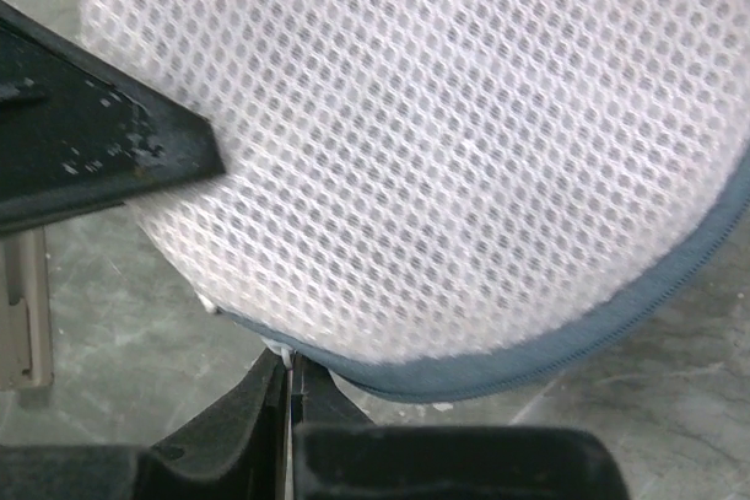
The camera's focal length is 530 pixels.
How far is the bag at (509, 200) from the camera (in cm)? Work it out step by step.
True span ≈ 13.5 cm
Opposite edges: (136, 200), (749, 200)
Span in the image = 749 − 136 = 613 px
Distance from the camera = focal length × true span ÷ span in the image = 530 × 13.5 ÷ 613 = 11.7 cm
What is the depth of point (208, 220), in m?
0.123
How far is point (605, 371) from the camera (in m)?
0.220
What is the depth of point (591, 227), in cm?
11.5
